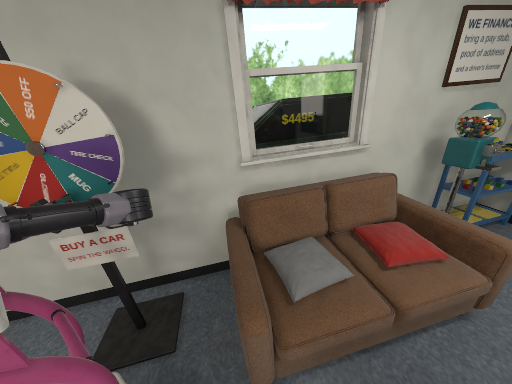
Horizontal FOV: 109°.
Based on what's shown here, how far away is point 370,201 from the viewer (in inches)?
51.80

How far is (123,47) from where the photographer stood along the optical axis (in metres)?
0.987

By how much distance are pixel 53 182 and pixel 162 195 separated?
567 millimetres

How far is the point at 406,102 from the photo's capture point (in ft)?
4.837

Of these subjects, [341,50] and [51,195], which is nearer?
[51,195]

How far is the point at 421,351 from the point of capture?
1.031 m

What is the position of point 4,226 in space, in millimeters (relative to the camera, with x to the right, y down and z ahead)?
(-486, 67, 357)

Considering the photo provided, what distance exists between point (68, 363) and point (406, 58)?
2.255 metres

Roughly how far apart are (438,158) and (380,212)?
1.065m

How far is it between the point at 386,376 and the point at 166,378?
117.4cm

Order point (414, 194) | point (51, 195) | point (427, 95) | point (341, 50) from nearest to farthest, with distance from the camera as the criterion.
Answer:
point (51, 195)
point (427, 95)
point (414, 194)
point (341, 50)

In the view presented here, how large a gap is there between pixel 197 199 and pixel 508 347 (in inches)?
79.88

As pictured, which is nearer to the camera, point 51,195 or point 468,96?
point 51,195

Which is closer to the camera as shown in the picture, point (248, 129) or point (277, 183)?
point (248, 129)

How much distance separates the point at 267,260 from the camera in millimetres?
1175

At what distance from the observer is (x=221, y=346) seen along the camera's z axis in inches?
44.92

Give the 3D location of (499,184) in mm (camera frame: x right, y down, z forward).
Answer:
(2279, -70, 1728)

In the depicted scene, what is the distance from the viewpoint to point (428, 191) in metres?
1.907

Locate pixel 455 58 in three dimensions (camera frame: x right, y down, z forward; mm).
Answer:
(1518, -1016, 1404)

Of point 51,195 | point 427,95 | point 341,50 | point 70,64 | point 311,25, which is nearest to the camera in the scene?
point 51,195

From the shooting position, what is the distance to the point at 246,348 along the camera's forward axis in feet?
2.337

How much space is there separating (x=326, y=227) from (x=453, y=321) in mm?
931

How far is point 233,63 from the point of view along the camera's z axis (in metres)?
1.109
